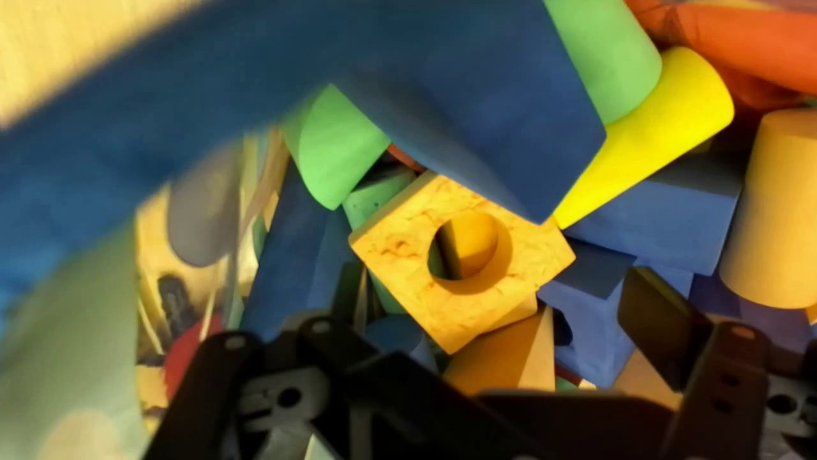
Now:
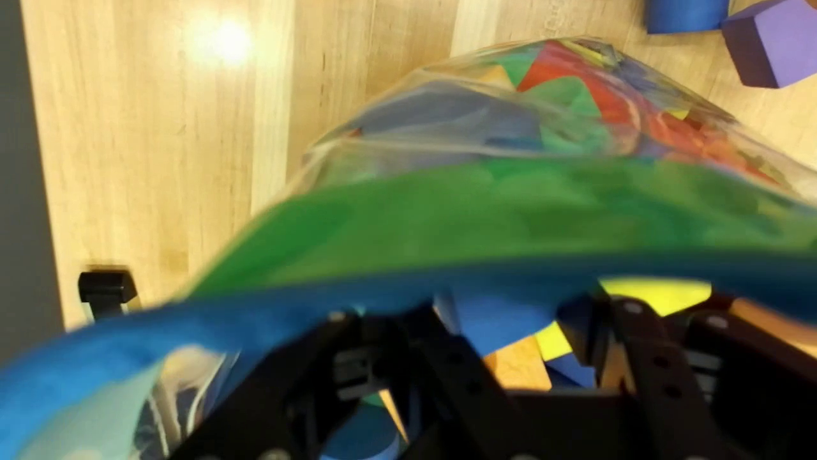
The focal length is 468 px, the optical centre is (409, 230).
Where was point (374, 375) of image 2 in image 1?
on the gripper
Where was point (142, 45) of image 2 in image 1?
out of view
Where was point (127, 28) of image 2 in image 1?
out of view
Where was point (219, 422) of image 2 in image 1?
on the gripper
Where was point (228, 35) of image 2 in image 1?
out of view
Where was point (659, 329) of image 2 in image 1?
on the gripper
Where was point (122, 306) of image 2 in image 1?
hidden
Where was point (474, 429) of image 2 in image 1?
on the gripper
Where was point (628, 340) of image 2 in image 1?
on the gripper
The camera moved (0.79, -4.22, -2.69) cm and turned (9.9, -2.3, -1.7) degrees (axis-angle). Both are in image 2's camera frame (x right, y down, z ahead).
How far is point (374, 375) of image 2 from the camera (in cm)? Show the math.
Match in image 1: it moves with the camera, so can't triangulate
Depth ≈ 11.7 cm
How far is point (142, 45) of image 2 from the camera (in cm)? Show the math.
Match in image 1: out of view, so can't triangulate
Depth ≈ 33.1 cm
